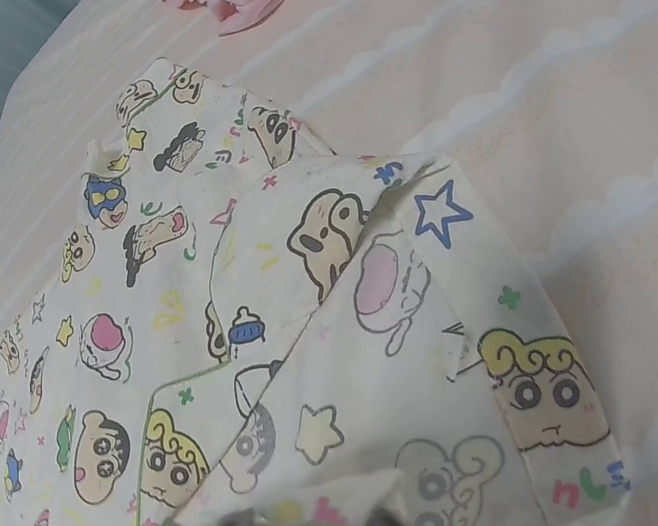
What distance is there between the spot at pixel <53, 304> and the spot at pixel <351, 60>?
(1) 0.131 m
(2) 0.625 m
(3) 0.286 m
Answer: 3
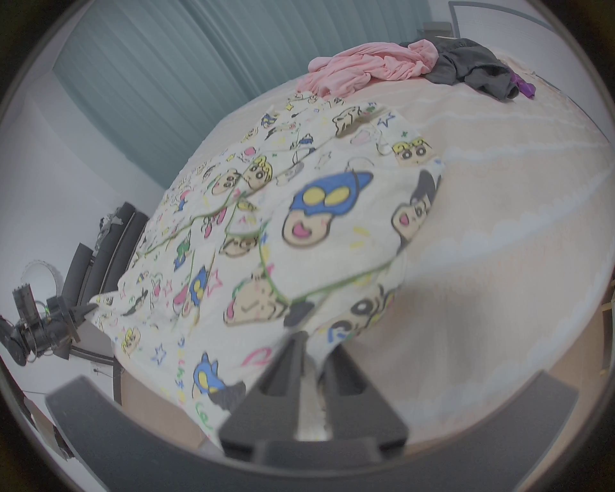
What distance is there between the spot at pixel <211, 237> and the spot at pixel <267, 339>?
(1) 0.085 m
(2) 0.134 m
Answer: 2
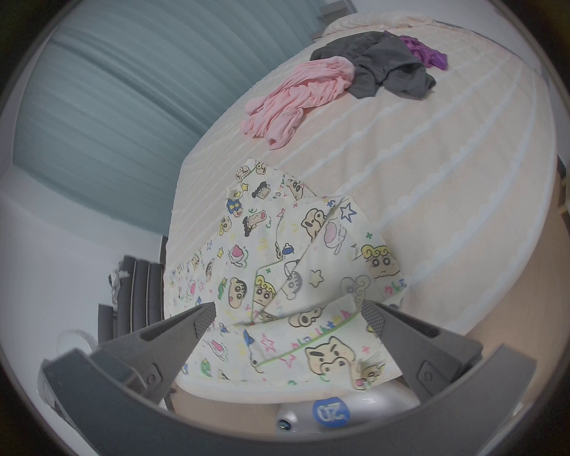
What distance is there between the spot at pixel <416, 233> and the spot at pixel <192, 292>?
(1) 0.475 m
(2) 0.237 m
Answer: 1
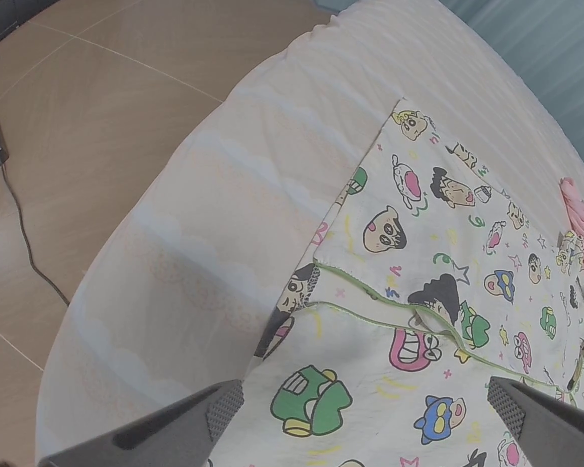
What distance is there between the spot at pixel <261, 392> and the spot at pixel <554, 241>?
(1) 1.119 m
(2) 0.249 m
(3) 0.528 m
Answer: 3
